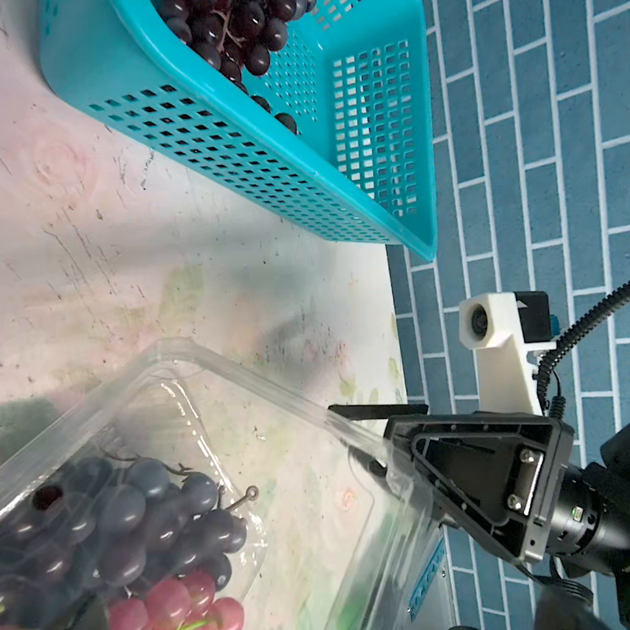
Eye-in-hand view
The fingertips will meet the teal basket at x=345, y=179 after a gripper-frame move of 1.4 cm right, 5.5 cm up and 21.1 cm forward.
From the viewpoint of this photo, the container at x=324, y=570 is 40.6 cm away.
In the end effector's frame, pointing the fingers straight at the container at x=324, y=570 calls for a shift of 0.2 cm right and 26.8 cm down.
